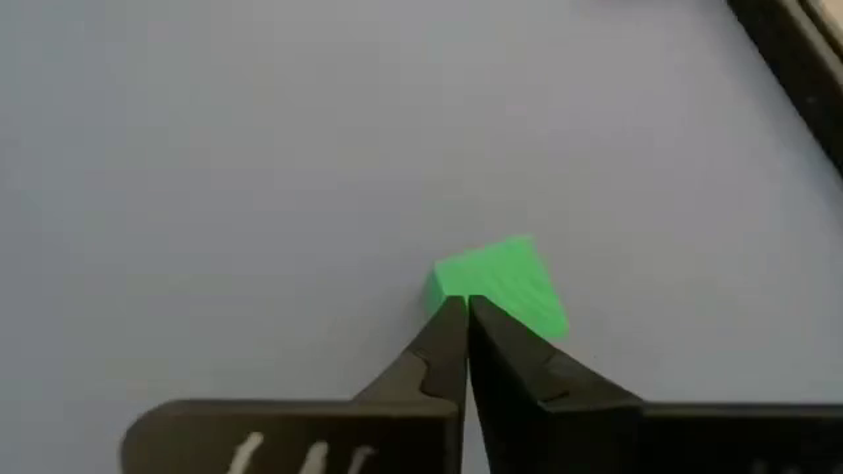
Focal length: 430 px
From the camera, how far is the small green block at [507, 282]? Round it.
~13 cm
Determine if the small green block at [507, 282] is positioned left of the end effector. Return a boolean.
false
